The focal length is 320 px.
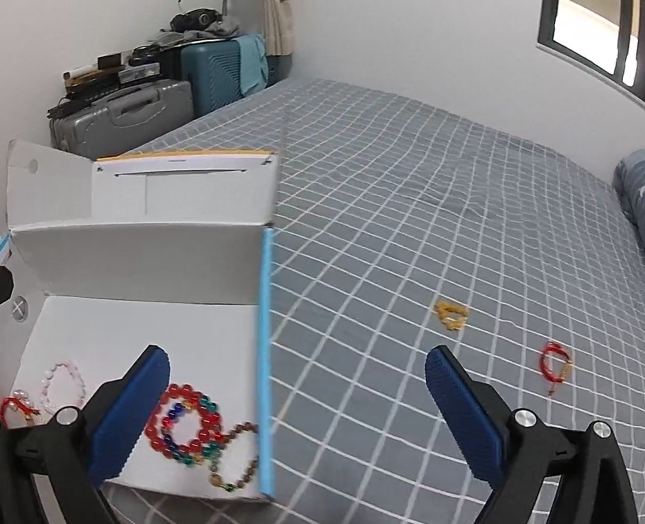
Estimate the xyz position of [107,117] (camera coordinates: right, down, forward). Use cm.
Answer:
(-57.4, -39.5, 65.0)

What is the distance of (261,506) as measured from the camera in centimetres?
20.8

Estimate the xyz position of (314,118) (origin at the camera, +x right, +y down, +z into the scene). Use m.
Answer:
(-0.021, -0.444, 0.920)

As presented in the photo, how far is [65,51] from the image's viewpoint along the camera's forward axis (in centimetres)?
57.2

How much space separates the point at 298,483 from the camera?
232 millimetres

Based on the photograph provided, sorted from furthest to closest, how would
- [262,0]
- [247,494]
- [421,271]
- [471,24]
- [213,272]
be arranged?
[262,0], [471,24], [421,271], [213,272], [247,494]

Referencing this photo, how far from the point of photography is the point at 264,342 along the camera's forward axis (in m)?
0.209

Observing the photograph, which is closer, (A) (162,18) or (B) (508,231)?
(B) (508,231)

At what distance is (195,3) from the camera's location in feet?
2.898

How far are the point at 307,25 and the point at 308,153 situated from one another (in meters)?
0.776

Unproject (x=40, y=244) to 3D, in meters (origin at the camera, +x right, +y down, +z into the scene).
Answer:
(-0.332, -0.021, 0.266)

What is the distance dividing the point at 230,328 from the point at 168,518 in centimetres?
21.9

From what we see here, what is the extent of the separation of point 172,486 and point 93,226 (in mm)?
268

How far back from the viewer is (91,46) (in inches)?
25.30

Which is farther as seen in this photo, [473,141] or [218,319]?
[473,141]

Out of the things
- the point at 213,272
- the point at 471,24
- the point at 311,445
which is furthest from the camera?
the point at 471,24

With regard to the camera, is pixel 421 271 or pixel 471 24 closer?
pixel 421 271

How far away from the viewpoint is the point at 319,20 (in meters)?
1.018

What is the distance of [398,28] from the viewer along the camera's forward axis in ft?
3.029

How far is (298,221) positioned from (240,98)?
82.8 cm

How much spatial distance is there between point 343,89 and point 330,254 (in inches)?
35.89

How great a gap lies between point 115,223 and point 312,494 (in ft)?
1.044

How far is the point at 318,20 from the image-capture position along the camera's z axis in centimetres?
102.1
